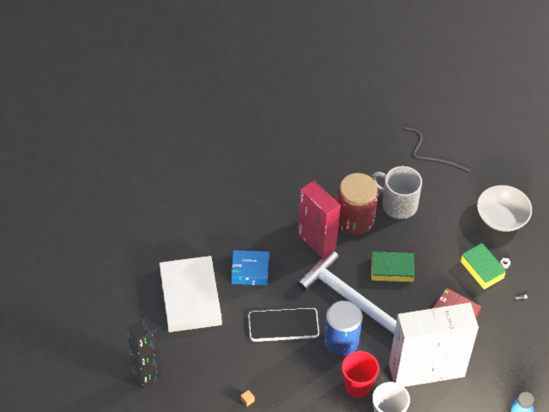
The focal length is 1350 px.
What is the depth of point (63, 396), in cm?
278.4
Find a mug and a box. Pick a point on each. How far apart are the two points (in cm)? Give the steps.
Mug: at (400, 191), depth ≈ 309.1 cm
Box: at (432, 344), depth ≈ 268.0 cm
Gap across the image ≈ 30.8 cm
Depth gap = 309.1 - 268.0 = 41.1 cm
Total distance = √(gap across the image² + depth gap²) = √(30.8² + 41.1²) = 51.4 cm
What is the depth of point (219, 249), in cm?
299.8
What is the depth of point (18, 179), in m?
3.098
